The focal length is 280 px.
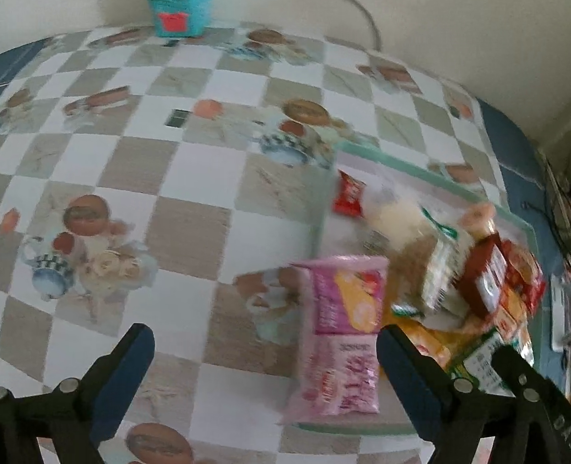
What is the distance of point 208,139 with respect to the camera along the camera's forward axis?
24.9 centimetres

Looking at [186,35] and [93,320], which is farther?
[186,35]

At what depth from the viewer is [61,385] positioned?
5.3 centimetres

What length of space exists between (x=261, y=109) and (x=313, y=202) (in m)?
0.12

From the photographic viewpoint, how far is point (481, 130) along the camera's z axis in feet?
1.17

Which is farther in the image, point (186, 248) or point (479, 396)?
point (186, 248)

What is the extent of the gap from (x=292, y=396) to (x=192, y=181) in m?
0.18

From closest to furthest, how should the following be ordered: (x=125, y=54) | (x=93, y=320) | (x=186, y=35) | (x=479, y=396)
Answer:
(x=479, y=396)
(x=93, y=320)
(x=125, y=54)
(x=186, y=35)

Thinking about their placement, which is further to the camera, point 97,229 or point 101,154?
point 101,154

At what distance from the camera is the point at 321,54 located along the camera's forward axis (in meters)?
0.34

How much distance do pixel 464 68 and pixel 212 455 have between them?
63.1cm

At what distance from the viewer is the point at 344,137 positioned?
0.28 meters

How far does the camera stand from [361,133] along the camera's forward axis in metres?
0.29

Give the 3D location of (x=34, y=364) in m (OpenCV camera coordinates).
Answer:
(-0.206, 0.107, 0.142)

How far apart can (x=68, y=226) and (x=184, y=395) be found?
17.4 centimetres

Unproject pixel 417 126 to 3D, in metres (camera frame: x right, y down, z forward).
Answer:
(0.170, -0.135, 0.314)

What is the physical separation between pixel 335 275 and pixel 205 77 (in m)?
0.27

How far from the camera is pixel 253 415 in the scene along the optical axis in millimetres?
169

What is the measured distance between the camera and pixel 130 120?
0.805ft

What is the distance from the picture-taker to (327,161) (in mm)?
262

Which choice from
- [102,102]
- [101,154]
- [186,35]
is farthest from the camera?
[186,35]

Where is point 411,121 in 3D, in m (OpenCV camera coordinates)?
(0.162, -0.142, 0.315)

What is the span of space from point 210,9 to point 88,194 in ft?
1.10
